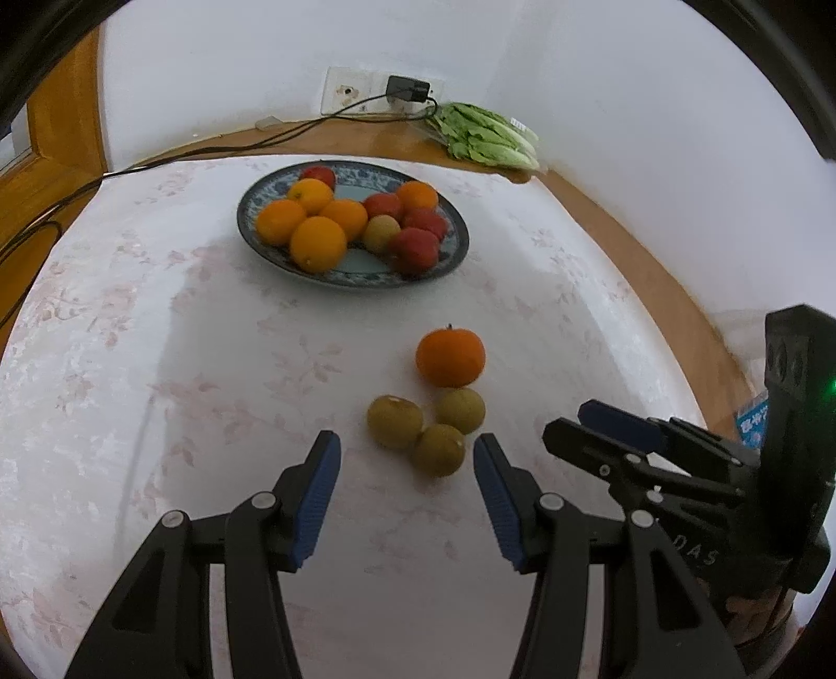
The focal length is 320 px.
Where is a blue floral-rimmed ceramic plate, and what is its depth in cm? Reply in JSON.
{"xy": [358, 180], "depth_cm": 26.2}
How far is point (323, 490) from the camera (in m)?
0.09
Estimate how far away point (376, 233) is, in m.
0.20
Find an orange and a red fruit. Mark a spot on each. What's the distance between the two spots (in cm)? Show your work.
Orange: at (317, 241), depth: about 16.5 cm
Red fruit: at (422, 218), depth: about 20.6 cm
Difference in the image plane: about 6.8 cm
Depth difference = 20.6 - 16.5 = 4.1 cm
Straight-line distance = sqrt(difference in the image plane^2 + depth difference^2) = sqrt(6.8^2 + 4.1^2) = 7.9 cm
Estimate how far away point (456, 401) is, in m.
0.15
